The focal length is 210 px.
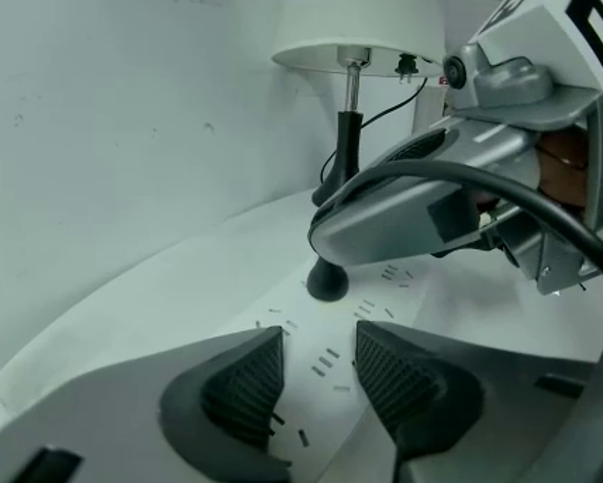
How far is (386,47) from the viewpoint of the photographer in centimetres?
12.5

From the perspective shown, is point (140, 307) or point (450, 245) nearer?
point (450, 245)

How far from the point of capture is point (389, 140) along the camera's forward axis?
2.191 feet

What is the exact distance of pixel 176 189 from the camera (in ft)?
0.72

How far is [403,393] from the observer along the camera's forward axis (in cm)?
6.4

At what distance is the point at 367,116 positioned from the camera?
48.3 centimetres

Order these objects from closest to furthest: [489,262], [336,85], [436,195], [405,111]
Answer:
[436,195] < [489,262] < [336,85] < [405,111]

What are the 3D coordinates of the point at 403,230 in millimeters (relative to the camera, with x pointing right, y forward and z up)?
(40, 78, 4)

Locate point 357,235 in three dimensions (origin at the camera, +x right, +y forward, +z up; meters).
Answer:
(0.024, 0.091, 0.002)

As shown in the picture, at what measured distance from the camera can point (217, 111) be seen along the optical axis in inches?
8.56

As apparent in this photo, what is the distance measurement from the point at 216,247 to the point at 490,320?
0.28 metres

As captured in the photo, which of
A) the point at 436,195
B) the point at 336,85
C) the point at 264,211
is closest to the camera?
the point at 436,195

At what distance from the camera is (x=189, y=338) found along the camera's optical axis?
5.67 inches

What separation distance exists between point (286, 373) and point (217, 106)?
26.8 cm

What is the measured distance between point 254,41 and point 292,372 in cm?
34.2

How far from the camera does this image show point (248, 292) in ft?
0.60

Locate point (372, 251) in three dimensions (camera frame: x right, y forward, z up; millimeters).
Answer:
(32, 92, -5)

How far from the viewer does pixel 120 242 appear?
0.617 ft

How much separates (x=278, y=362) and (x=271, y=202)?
0.26m

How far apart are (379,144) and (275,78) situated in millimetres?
460

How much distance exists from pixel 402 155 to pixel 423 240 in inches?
2.54

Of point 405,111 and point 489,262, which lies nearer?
point 489,262

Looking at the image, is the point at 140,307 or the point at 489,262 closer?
the point at 140,307
